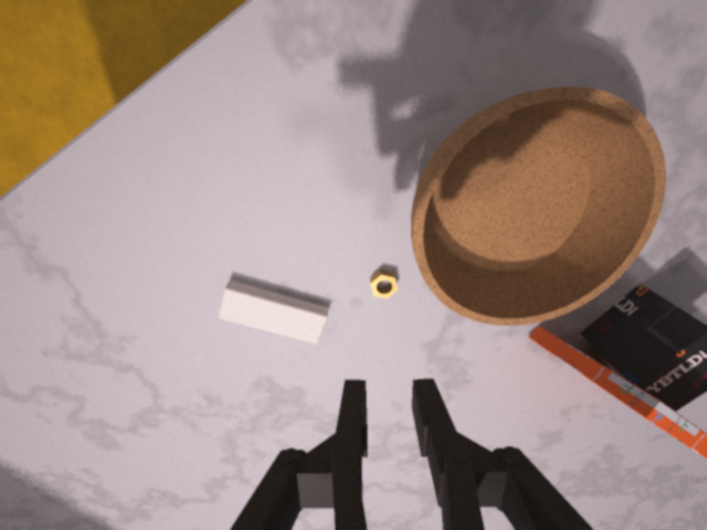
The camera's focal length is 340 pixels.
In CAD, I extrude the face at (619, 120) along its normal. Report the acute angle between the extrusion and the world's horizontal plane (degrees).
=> about 5°
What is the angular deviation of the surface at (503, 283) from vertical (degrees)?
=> about 20°
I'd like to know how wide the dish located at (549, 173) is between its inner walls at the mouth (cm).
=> about 11 centimeters
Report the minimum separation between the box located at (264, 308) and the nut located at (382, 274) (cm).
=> about 3 centimeters
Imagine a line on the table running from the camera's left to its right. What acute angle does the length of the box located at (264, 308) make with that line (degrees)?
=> about 20°
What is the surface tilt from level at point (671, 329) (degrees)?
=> about 90°
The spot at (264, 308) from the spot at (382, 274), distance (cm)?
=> about 8 centimeters
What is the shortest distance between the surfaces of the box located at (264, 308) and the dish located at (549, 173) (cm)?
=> about 7 centimeters
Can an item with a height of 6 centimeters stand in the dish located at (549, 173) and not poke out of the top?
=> no
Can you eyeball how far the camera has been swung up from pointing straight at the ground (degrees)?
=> about 27°
